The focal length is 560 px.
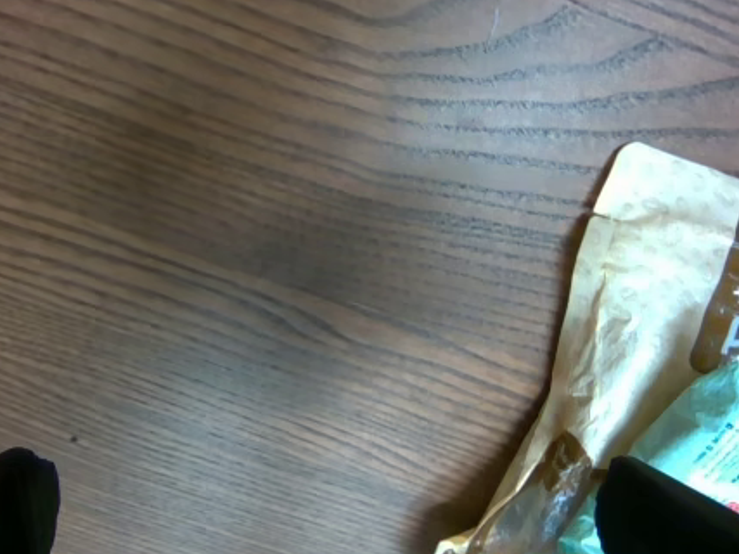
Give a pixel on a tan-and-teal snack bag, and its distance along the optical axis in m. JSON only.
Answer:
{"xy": [706, 386], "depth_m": 0.175}

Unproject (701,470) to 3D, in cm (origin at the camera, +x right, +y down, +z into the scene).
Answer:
(9.8, 5.7, 17.4)

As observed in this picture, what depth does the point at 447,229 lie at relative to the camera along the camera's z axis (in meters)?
0.208

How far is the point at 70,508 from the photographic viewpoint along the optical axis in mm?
238

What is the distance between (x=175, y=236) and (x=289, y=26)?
0.277 feet

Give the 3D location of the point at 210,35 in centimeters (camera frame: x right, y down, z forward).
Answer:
(-5.4, -8.2, 18.6)

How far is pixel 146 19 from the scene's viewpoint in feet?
0.603

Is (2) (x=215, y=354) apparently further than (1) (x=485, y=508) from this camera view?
No

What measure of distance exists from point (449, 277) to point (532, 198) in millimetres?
41

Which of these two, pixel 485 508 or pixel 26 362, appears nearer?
pixel 26 362

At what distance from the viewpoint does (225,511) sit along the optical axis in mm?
241

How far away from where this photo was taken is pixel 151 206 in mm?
202

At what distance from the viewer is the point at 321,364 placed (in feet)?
0.729

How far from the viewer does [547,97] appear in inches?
7.75

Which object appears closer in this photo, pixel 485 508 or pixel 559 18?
pixel 559 18

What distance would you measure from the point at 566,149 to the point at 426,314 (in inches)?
3.01

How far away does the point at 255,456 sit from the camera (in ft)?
0.765
